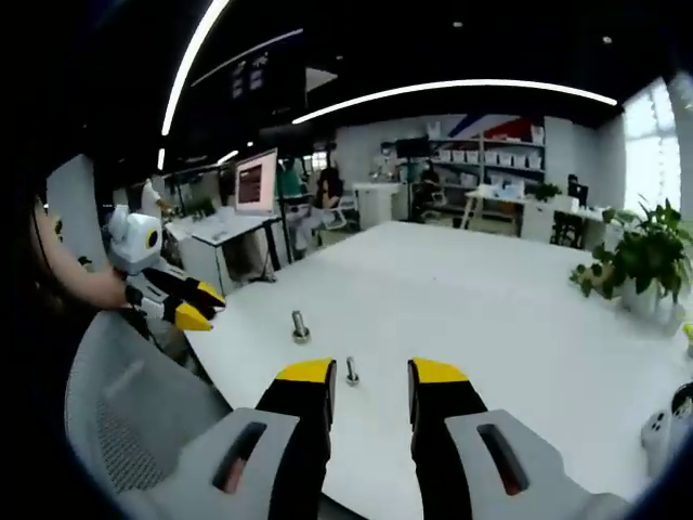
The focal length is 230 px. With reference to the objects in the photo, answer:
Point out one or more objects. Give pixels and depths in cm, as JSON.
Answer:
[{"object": "slimmer stud", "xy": [351, 371], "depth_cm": 33.7}, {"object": "thicker stud", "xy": [300, 325], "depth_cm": 43.0}]

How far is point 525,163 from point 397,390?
5243 mm

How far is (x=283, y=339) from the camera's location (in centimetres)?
44.6

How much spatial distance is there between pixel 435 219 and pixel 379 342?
4.24 metres

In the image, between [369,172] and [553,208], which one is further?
[369,172]

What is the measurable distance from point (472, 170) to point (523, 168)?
1.22 metres

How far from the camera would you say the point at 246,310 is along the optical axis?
1.811 feet

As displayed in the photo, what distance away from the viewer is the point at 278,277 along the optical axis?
73.3 centimetres

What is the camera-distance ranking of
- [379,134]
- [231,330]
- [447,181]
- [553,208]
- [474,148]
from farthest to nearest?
[379,134] > [447,181] > [474,148] > [553,208] > [231,330]

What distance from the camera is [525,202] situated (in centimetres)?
219.9

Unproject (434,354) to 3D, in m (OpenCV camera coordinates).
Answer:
(0.134, 0.175, 0.379)

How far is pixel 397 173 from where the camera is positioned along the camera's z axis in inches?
178.23

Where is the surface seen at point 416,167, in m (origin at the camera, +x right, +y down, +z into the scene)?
(1.037, -1.747, 4.016)

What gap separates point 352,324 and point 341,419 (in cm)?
23.5

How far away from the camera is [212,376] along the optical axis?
0.33 metres

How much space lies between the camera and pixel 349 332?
46.3 cm

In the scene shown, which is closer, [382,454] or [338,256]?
[382,454]

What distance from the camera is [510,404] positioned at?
24.3 cm
